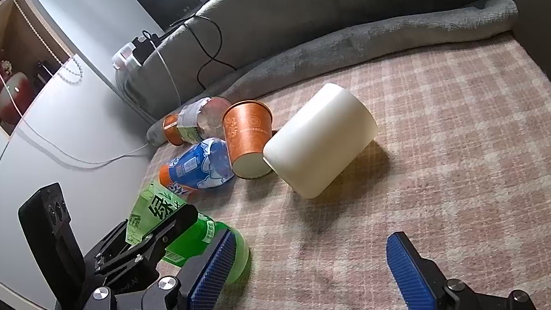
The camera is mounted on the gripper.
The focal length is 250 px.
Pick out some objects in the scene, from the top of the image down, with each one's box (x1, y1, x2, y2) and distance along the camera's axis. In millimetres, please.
white cylinder: [263, 83, 377, 199], 207 mm
clear plastic bottle: [162, 97, 231, 146], 345 mm
orange paper cup: [222, 100, 272, 179], 290 mm
clear plastic bottle: [159, 137, 234, 196], 294 mm

